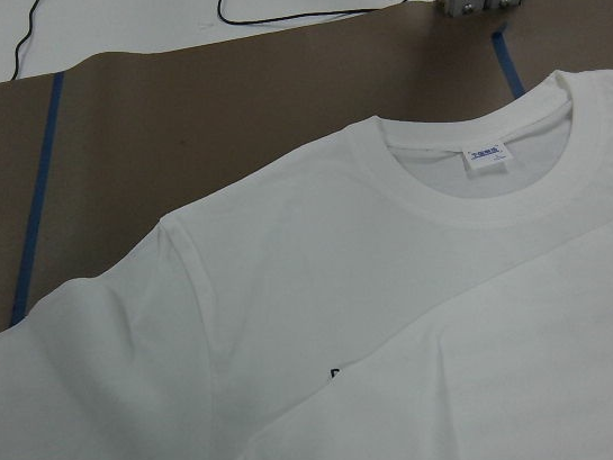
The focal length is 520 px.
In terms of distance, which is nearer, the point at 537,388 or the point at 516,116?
the point at 537,388

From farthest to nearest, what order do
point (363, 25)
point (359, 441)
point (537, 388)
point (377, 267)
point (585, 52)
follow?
point (363, 25) > point (585, 52) > point (377, 267) > point (537, 388) > point (359, 441)

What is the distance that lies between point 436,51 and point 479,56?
0.036m

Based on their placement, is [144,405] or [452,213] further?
[452,213]

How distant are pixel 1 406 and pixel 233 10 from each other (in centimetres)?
54.8

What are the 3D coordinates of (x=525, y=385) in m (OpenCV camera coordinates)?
(0.128, 0.091, 0.303)

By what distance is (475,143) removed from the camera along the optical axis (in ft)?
1.302

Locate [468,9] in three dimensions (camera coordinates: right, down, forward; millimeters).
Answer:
(142, -194, 462)

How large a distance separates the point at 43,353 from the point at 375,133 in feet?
0.948

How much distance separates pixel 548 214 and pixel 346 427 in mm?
203

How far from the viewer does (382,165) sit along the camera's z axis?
1.300ft

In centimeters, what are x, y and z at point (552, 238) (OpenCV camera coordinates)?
(16.5, 0.6, 35.0)

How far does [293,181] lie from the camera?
1.308 ft

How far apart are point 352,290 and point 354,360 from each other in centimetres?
4.7

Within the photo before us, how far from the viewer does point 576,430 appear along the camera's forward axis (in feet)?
0.942

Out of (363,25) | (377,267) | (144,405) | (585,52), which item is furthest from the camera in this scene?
(363,25)

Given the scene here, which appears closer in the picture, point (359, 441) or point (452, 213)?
point (359, 441)

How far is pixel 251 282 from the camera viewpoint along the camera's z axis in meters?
0.357

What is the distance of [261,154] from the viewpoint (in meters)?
0.418

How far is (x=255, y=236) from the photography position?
0.377 m

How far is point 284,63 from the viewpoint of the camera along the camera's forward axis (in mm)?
470

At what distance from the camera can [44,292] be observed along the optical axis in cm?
37.4

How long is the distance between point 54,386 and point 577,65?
461mm
